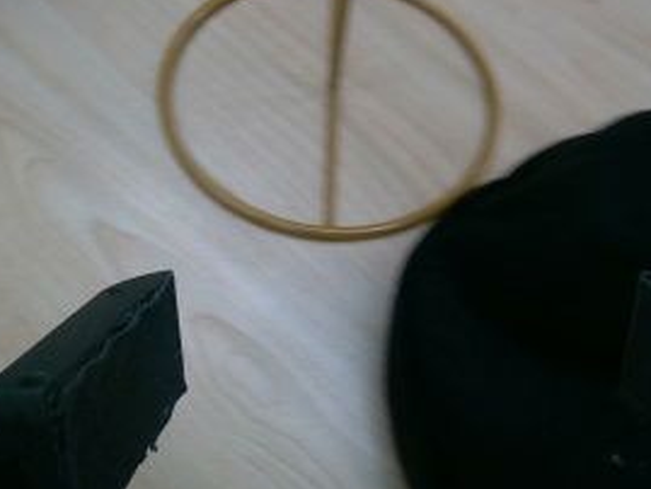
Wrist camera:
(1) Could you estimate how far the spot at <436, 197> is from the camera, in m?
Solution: Approx. 0.227m
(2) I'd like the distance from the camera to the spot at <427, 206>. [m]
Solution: Approx. 0.223m
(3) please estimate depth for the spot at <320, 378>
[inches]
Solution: Approx. 7.5in
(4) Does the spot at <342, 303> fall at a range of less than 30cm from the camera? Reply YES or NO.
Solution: YES
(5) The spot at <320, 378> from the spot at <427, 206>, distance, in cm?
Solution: Approx. 8.5cm
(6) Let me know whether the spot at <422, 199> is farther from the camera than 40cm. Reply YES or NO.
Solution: NO
